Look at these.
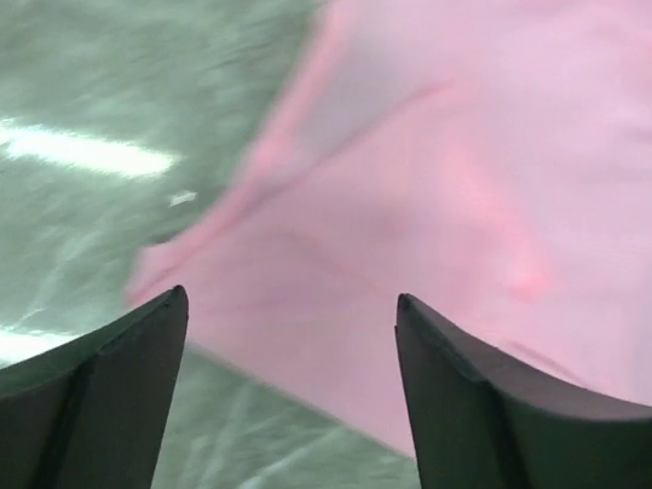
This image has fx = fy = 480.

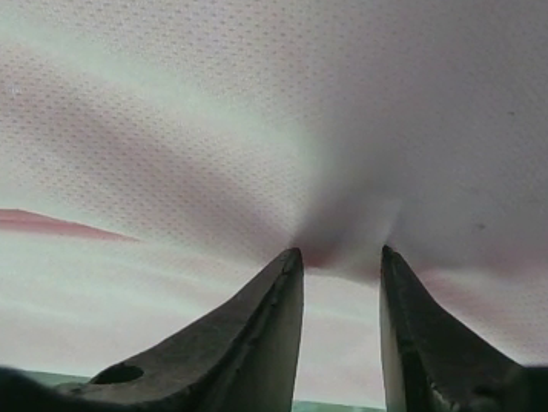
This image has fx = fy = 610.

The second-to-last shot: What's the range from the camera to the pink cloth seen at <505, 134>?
30.9 cm

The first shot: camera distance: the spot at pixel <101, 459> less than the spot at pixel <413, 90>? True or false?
true

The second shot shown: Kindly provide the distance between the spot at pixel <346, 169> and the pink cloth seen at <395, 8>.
4.0 cm

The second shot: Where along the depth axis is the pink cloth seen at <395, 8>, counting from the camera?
9.4 cm

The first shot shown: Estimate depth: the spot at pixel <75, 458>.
8.0 cm

